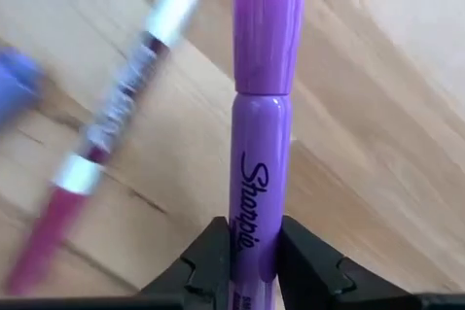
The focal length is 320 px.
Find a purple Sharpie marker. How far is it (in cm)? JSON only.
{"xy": [258, 146], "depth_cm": 8.0}
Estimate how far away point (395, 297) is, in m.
0.041
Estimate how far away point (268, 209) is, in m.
0.085
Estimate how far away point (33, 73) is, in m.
0.105
